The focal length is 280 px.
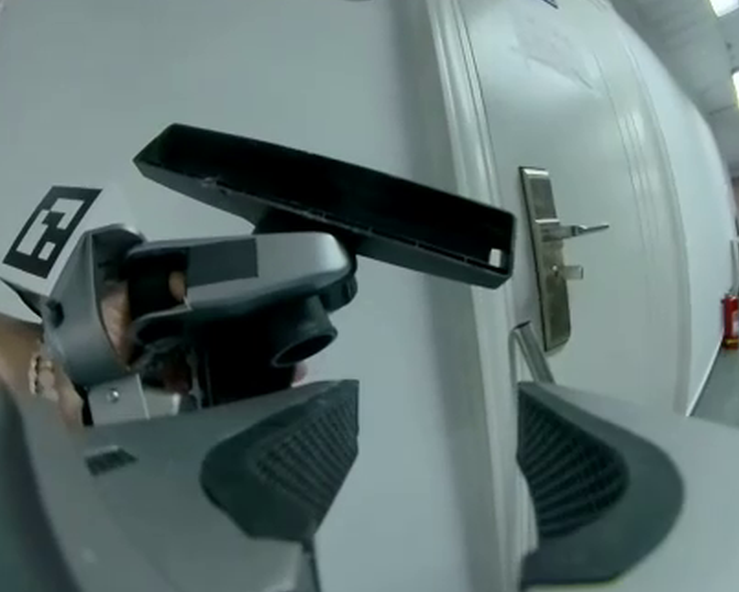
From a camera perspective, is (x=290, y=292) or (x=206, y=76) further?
(x=206, y=76)

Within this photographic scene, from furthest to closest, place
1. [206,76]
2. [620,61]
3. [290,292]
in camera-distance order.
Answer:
[620,61], [206,76], [290,292]

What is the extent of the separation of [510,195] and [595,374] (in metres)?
0.428

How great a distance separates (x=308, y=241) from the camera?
127mm

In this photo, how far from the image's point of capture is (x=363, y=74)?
11.90 inches

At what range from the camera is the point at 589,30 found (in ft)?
1.498

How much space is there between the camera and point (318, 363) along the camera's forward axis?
0.313m

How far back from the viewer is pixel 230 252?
0.116 m

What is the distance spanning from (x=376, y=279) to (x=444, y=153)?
0.621 feet

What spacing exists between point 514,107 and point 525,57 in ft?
0.542

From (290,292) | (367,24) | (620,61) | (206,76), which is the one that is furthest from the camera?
(620,61)

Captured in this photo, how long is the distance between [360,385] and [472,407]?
0.160 m

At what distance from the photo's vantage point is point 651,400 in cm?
57.6

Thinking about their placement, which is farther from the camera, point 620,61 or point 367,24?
point 620,61

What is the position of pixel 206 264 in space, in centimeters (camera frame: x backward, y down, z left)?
(-11.4, -1.1, 6.9)

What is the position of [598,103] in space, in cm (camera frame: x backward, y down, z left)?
(-45.7, -50.2, -59.8)

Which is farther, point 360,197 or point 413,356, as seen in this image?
point 413,356

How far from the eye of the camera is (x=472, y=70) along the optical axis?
13.64 inches

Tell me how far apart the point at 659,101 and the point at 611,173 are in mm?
922

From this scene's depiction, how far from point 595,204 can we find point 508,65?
0.356m

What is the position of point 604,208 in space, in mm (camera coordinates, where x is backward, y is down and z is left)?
(-460, -183, -526)

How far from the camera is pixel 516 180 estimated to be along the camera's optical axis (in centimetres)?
38.3

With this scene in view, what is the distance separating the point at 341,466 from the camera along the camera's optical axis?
0.346ft
